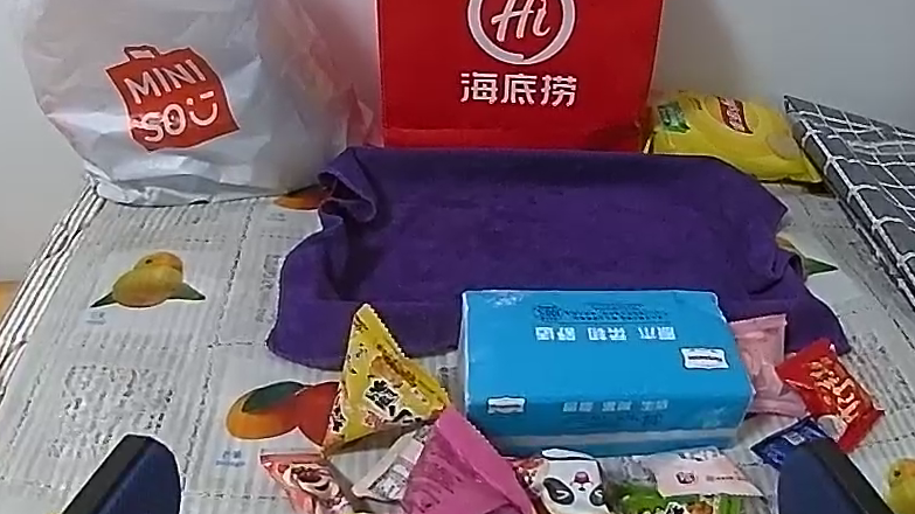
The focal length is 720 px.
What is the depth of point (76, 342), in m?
0.44
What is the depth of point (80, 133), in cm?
53.4
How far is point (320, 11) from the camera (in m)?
0.65
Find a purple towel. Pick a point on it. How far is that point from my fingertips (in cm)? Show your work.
Where the fingertips would meet: pixel (478, 425), depth ≈ 13.1 cm
Purple towel: pixel (552, 234), depth ≈ 56.6 cm
Forward = object depth − fingertip depth = 56.6 − 13.1 = 43.5 cm
Right of the fingertips ≈ 5.7 cm
Down from the fingertips ≈ -3.8 cm
Straight-line distance = √(forward² + right² + down²) = √(43.5² + 5.7² + (-3.8)²) = 44.0 cm
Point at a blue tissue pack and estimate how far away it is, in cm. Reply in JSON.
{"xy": [604, 368], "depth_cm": 36.7}
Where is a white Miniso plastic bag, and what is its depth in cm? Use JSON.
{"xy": [148, 47], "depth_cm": 48.5}
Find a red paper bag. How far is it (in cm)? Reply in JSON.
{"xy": [522, 6], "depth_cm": 54.5}
